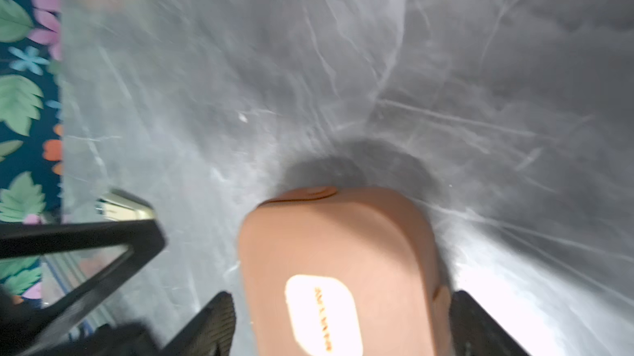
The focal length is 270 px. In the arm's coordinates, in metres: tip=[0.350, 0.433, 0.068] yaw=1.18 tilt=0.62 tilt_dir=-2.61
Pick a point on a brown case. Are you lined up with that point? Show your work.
Brown case: pixel (345, 294)
Where the gripper would land, going straight down: (356, 277)
Offset right in the picture ~ -0.005 m
Offset up in the picture ~ -0.009 m
Picture right, in the arm's axes = (cos(yaw), sin(yaw)) = (cos(1.18), sin(1.18)) = (0.381, 0.925)
Picture up, in the arm's axes = (-sin(yaw), cos(yaw)) = (-0.925, 0.381)
Move = offset right * picture right + offset up * picture up = -0.005 * (0.381, 0.925) + (-0.009) * (-0.925, 0.381) = (0.006, -0.008) m
Goal = tip + move = (0.350, 0.433) + (0.006, -0.008) = (0.356, 0.425) m
Distance to move = sqrt(0.006**2 + (-0.008)**2) = 0.010 m
Lined up (within 0.02 m)? 0.010 < 0.02, so yes
